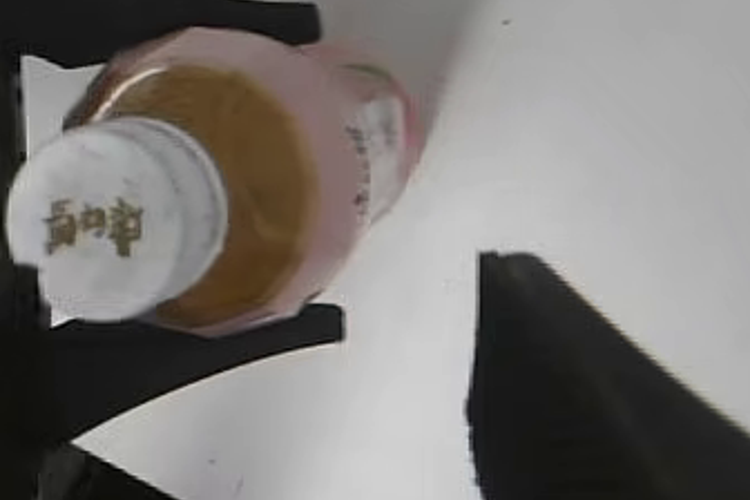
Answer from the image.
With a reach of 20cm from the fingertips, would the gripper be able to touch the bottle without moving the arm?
yes
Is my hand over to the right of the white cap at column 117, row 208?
yes
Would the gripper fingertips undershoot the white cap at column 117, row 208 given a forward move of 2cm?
yes
